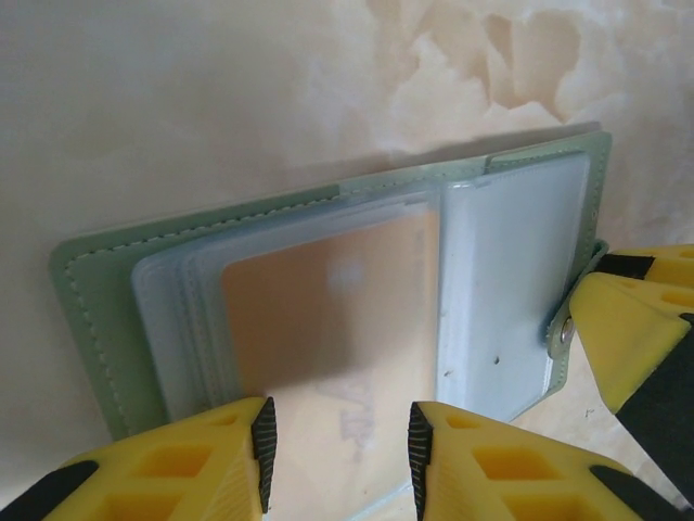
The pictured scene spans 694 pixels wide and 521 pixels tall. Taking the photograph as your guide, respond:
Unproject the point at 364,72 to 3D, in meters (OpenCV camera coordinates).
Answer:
(0.005, -0.042, 0.093)

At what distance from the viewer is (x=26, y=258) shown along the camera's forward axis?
72 millimetres

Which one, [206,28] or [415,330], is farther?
[415,330]

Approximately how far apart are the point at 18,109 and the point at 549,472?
0.098 metres

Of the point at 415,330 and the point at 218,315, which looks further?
the point at 415,330

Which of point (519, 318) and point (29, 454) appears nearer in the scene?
point (29, 454)

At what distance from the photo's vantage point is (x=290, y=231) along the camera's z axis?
92 millimetres

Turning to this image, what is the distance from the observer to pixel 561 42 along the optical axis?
12.0 centimetres

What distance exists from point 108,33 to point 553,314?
156 millimetres

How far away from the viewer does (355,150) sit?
0.098m

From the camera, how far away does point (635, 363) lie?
11.6cm

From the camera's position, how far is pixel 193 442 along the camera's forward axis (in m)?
0.071

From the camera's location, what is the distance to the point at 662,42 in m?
0.144

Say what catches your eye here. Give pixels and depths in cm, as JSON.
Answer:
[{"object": "tan credit card", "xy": [324, 292], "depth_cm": 10.2}]

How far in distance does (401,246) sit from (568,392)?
136 millimetres

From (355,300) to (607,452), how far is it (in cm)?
22.5

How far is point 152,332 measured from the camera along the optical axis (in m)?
0.084

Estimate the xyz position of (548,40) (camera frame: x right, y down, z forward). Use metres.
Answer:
(0.058, -0.062, 0.117)
